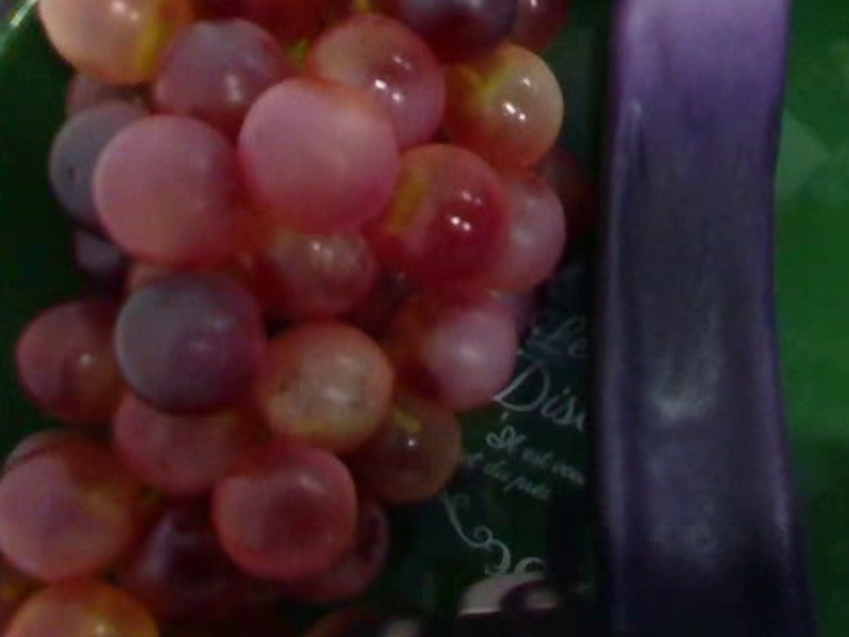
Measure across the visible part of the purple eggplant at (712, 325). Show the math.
True size ≈ 2.9 cm
Opposite edges: (599, 329), (776, 323)
Apparent size = sqrt((776 - 599)^2 + (329 - 323)^2) = 177 px
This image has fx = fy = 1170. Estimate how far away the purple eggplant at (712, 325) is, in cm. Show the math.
Distance = focal length * true size / apparent size = 1170 * 2.9 / 177 = 19.2 cm
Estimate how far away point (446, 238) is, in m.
0.181
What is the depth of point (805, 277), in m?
0.230
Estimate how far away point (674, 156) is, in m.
0.196
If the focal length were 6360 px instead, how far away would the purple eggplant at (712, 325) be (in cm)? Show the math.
Distance = focal length * true size / apparent size = 6360 * 2.9 / 177 = 104.2 cm
